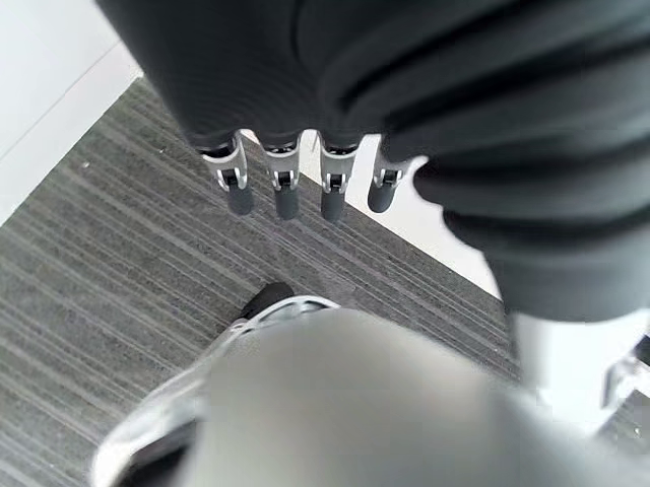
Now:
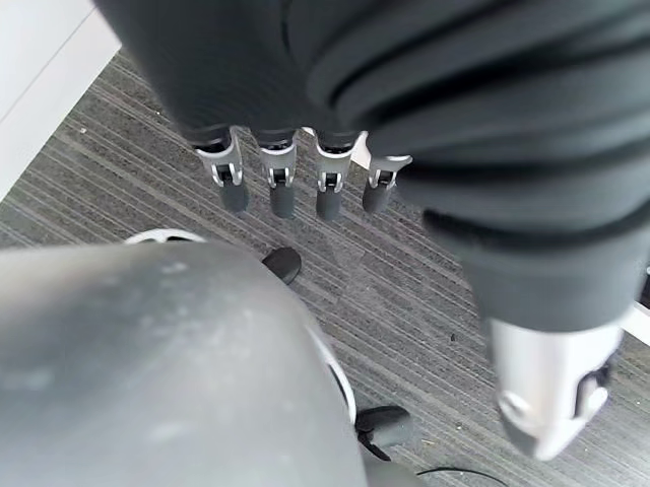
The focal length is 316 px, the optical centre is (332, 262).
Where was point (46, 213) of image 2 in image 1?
[41, 244]
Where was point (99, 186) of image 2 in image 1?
[97, 218]
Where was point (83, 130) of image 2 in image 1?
[86, 164]
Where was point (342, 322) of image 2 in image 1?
hidden
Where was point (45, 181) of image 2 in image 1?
[43, 212]
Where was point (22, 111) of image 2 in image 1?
[26, 144]
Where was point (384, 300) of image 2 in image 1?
hidden
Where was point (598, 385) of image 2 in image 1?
moved
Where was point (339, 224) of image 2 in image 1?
[332, 261]
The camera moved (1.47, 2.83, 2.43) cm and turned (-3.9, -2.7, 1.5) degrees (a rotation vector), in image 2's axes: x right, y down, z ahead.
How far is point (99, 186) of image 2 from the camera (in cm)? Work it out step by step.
Match in image 1: (97, 218)
Lens distortion: small
Corrected for the turn = (97, 218) rotated by (3.9, 2.7, -1.5) degrees = (116, 204)
Disparity in y = 204 - 186 = 18 px
Pixels from centre = 204 - 262 = -58 px
Depth = (focal length * move down - pixels from centre * move ahead) / disparity = (316 * 2.83 - (-58) * 2.43) / 18 = (894.28 - (-140.94)) / 18 = 1035.22 / 18 = 57.5 cm
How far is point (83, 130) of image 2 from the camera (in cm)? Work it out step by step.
Match in image 1: (86, 164)
Lens distortion: small
Corrected for the turn = (86, 164) rotated by (3.9, 2.7, -1.5) degrees = (101, 150)
Disparity in y = 150 - 130 = 20 px
Pixels from centre = 150 - 262 = -112 px
Depth = (focal length * move down - pixels from centre * move ahead) / disparity = (316 * 2.83 - (-112) * 2.43) / 20 = (894.28 - (-272.16)) / 20 = 1166.44 / 20 = 58.3 cm
